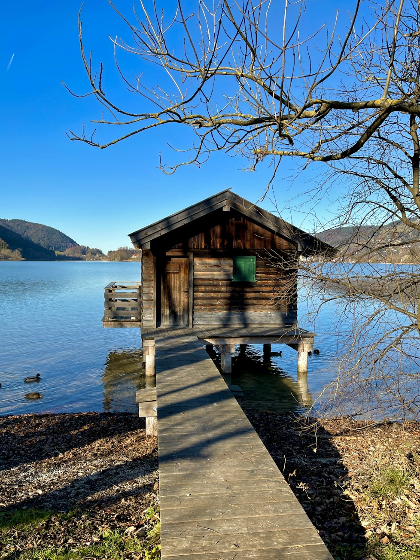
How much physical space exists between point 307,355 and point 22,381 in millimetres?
11126

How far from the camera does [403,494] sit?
5.05 m

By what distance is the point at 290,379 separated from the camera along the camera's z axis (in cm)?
1563

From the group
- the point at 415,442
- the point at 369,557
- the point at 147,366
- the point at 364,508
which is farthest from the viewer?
the point at 147,366

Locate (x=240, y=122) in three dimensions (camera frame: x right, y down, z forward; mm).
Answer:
(343, -1787, 4494)

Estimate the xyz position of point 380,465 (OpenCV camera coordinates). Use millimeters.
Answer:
(2448, 2657, 5668)

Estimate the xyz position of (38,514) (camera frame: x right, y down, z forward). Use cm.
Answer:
(-217, 297, 501)

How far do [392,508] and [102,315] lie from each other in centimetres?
3174

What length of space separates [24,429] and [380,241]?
28.3ft

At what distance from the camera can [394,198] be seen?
20.6 ft

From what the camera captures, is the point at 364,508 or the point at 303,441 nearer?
the point at 364,508

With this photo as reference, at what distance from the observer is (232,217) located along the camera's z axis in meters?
15.1

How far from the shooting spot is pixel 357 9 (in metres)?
2.78

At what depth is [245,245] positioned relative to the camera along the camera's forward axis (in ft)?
49.6

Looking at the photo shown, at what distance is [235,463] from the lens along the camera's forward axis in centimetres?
494

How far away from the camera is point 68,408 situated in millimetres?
12448

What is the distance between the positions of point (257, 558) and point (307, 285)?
4.29 meters

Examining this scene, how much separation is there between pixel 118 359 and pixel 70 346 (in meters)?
4.30

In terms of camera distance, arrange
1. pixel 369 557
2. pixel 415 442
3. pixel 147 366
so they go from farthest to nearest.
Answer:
pixel 147 366 → pixel 415 442 → pixel 369 557

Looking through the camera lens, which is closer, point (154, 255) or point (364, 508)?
point (364, 508)

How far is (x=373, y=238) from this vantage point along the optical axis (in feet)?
21.0

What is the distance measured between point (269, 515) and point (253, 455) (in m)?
1.31
